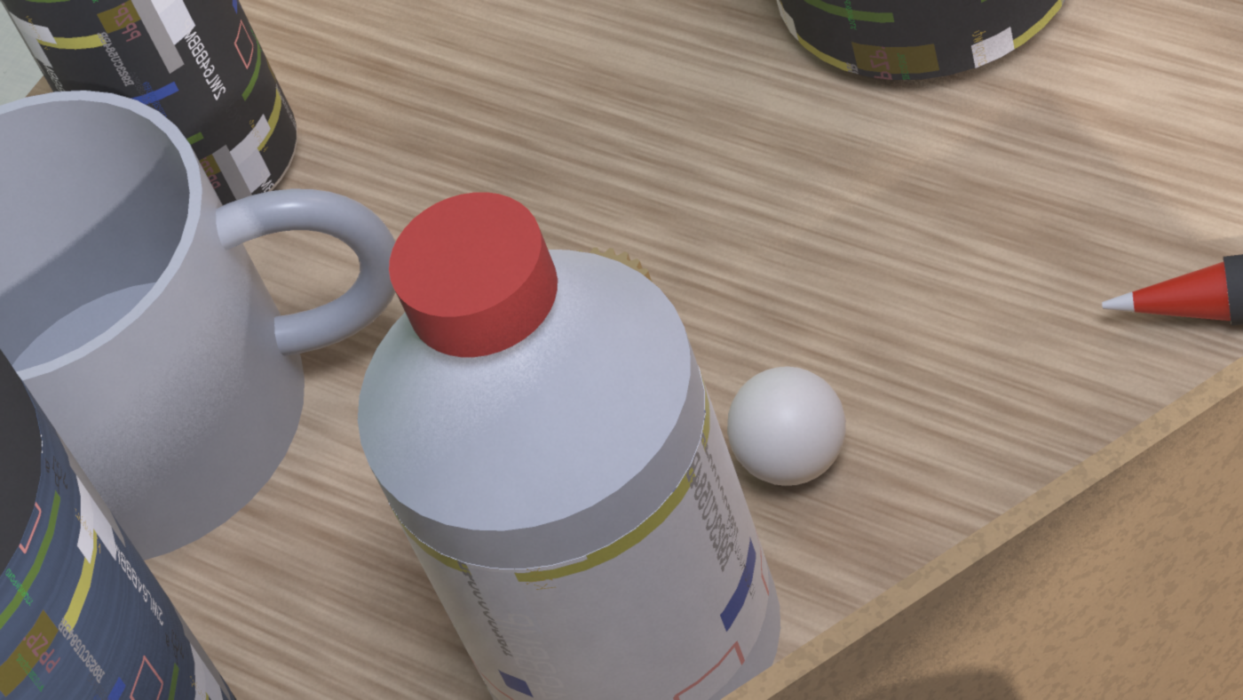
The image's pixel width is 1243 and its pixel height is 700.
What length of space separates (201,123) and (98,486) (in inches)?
4.18

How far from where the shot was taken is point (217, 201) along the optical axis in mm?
672

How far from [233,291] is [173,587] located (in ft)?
0.246

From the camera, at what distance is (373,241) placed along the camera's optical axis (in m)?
0.670

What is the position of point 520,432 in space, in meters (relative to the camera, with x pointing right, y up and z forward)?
(-0.019, -0.016, 0.544)

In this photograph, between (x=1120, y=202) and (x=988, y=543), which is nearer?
(x=988, y=543)

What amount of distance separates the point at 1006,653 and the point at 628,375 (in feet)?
0.299

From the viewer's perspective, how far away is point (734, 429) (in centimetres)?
64.9

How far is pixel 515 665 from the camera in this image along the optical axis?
598 millimetres

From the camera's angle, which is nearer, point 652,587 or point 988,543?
point 988,543

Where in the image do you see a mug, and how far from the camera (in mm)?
(193, 343), 655 mm

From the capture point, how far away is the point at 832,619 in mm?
638

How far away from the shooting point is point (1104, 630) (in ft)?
1.762

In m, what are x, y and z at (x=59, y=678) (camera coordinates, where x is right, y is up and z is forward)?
(-0.104, -0.061, 0.522)

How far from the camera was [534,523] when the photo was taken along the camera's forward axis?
54.9 cm

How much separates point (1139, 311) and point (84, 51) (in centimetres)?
26.3

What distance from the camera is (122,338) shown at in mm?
637

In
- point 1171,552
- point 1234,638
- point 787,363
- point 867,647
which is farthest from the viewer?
point 787,363

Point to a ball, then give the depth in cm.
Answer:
(786, 425), 64.1 cm
